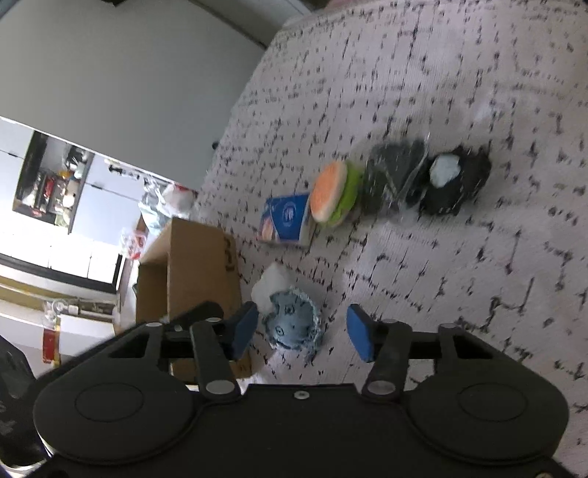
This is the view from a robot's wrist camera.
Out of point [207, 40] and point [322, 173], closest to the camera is point [322, 173].
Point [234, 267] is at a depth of 34.5 cm.
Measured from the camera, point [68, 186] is 172.3 cm away.
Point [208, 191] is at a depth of 44.6 cm.
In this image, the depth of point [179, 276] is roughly 27.5 cm.
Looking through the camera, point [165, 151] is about 117.6 cm away.
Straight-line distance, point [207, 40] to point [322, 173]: 137.2 cm.
